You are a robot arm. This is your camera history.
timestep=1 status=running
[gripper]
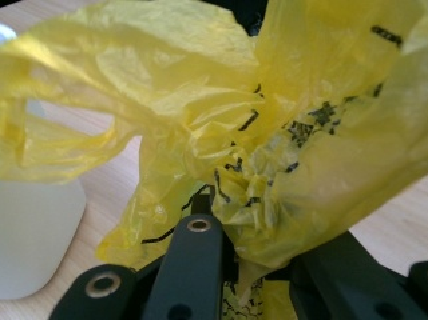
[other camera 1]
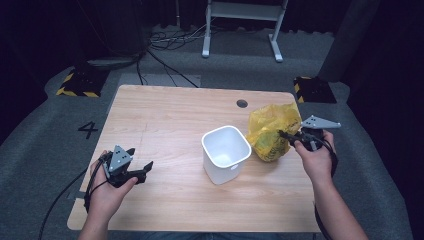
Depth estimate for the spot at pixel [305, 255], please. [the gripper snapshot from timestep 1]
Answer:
67 millimeters
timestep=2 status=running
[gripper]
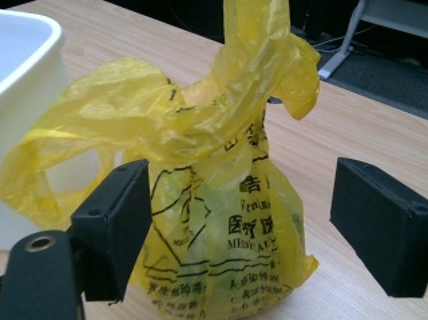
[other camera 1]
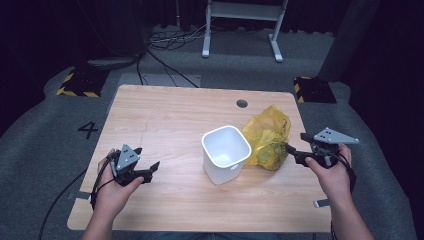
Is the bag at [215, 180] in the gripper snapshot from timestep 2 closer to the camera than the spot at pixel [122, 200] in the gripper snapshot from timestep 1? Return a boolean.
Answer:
true
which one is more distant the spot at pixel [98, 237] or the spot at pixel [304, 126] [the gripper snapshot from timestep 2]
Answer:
the spot at pixel [304, 126]
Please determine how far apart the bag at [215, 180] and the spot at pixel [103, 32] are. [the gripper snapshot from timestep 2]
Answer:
495 millimeters
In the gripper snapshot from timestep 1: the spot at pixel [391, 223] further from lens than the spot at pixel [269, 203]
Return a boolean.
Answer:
true
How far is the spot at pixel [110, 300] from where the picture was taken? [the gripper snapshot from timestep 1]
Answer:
53 millimeters
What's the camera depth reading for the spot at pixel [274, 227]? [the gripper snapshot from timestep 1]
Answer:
70 millimeters
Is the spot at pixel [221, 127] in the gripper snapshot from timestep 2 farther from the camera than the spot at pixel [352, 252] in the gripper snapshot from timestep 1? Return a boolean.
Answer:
true
